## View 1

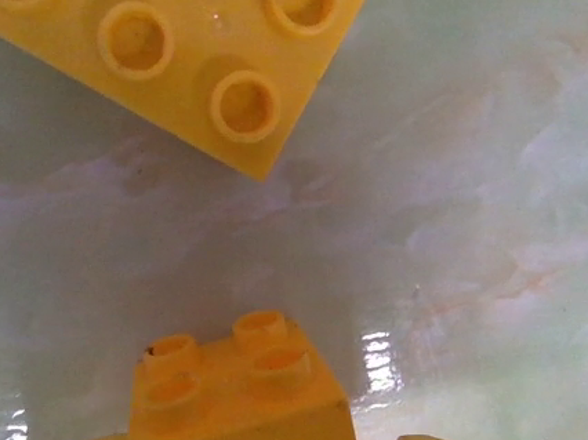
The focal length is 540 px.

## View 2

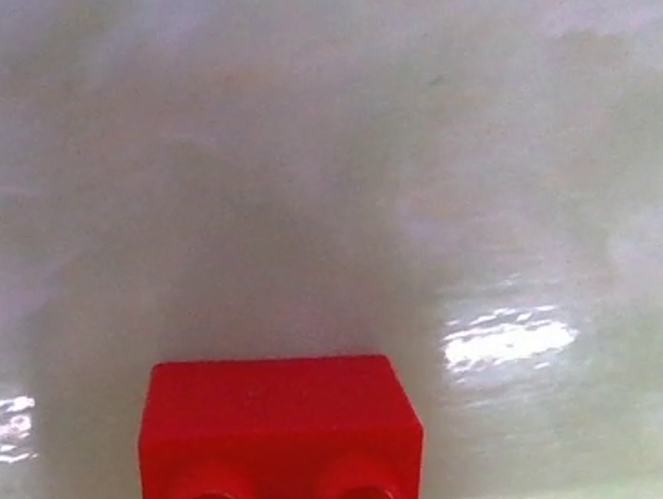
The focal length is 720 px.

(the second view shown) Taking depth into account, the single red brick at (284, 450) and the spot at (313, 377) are 1.4 centimetres apart.
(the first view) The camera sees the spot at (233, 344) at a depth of 9.7 centimetres.
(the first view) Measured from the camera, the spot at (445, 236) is 10.9 centimetres away.
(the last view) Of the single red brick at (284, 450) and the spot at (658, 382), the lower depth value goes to the single red brick at (284, 450).
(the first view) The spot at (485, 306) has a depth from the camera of 11.4 centimetres.
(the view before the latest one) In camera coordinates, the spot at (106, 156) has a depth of 9.2 centimetres.
